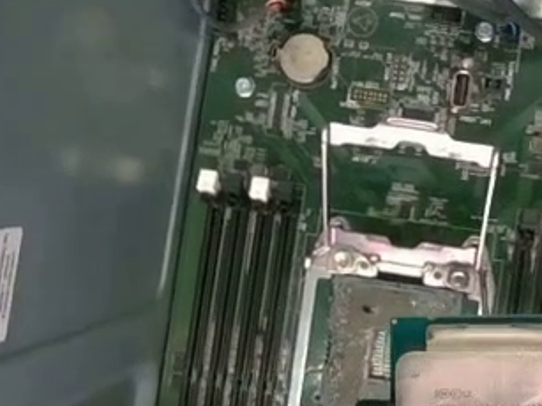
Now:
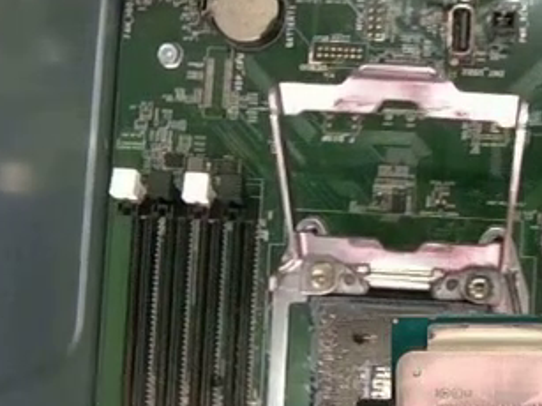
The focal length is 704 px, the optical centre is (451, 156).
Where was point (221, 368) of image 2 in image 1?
[263, 321]
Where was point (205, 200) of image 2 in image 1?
[264, 198]
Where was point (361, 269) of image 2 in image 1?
[373, 258]
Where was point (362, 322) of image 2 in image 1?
[370, 297]
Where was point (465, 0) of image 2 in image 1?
[466, 68]
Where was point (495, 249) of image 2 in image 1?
[472, 252]
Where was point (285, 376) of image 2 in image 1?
[309, 332]
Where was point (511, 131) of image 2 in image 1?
[489, 169]
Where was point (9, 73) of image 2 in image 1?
[143, 99]
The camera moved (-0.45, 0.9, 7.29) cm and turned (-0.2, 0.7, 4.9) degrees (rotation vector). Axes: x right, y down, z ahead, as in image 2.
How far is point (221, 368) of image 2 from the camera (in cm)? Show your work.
Match in image 1: (263, 321)
Lens distortion: small
Without the rotation = (263, 321) rotated by (0.2, -0.7, -4.9) degrees = (269, 335)
Disparity in x = 269 − 221 = 48 px
Pixels from centre = 269 − 451 = -182 px
Depth = (focal length × move right − pixels from centre × move ahead) / disparity = (704 × (-0.45) − (-182) × 7.29) / 48 = (-316.8 − (-1326.78)) / 48 = 1009.98 / 48 = 21.0 cm
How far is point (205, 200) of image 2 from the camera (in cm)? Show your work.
Match in image 1: (264, 198)
Lens distortion: small
Without the rotation = (264, 198) rotated by (0.2, -0.7, -4.9) degrees = (259, 212)
Disparity in x = 259 − 205 = 54 px
Pixels from centre = 259 − 451 = -192 px
Depth = (focal length × move right − pixels from centre × move ahead) / disparity = (704 × (-0.45) − (-192) × 7.29) / 54 = (-316.8 − (-1399.68)) / 54 = 1082.88 / 54 = 20.1 cm
